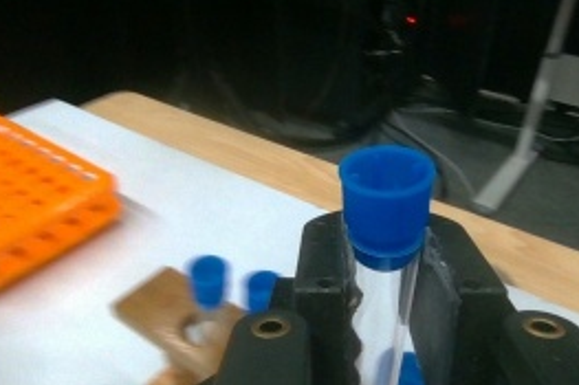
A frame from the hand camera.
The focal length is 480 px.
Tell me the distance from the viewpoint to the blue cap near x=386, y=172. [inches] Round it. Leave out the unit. 3
